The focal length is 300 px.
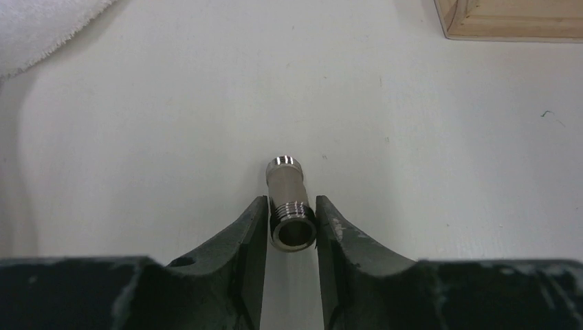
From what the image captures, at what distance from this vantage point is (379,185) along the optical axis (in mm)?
178

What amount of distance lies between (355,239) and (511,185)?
154mm

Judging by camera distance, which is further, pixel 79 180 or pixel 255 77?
pixel 255 77

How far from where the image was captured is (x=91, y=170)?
16.3 centimetres

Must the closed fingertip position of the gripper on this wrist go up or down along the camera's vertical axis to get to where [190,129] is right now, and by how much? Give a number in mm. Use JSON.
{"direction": "up", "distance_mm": 40}

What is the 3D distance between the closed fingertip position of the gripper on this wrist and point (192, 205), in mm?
57

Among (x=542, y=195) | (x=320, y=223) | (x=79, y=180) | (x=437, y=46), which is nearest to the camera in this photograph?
(x=320, y=223)

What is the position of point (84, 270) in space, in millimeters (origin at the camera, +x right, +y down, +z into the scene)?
(-24, 12, 33)

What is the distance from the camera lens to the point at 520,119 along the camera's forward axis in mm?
206

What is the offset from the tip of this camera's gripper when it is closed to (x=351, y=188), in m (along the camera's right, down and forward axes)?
(0.035, -0.005, 0.026)

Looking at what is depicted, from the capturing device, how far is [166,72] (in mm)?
189

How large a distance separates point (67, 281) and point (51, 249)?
15.4 centimetres

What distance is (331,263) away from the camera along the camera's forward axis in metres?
0.072

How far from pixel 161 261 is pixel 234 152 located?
0.229 feet

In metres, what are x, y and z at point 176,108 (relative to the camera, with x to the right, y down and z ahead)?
(-0.074, -0.035, 0.182)

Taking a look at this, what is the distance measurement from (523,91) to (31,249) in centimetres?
32.0

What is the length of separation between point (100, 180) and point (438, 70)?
0.754ft

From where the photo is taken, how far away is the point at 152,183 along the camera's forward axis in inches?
6.48

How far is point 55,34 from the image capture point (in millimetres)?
171

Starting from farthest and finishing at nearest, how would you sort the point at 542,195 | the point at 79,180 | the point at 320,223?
the point at 542,195 → the point at 79,180 → the point at 320,223

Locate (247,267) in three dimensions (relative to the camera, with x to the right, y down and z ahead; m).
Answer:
(-0.015, 0.031, 0.090)

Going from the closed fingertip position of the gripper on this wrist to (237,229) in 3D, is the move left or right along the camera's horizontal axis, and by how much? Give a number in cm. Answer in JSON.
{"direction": "left", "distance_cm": 1.8}

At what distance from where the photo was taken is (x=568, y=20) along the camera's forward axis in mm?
213

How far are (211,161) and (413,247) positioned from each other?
0.126 metres

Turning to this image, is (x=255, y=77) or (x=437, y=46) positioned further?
(x=437, y=46)

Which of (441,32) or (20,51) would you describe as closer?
(20,51)

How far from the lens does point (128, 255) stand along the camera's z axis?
155 mm
